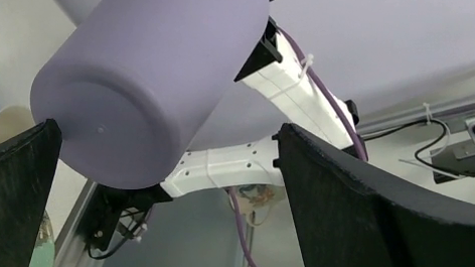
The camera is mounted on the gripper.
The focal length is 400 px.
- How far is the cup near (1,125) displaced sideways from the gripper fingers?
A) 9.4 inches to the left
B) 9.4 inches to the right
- A
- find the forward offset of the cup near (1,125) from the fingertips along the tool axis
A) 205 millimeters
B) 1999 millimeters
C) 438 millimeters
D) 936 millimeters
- A
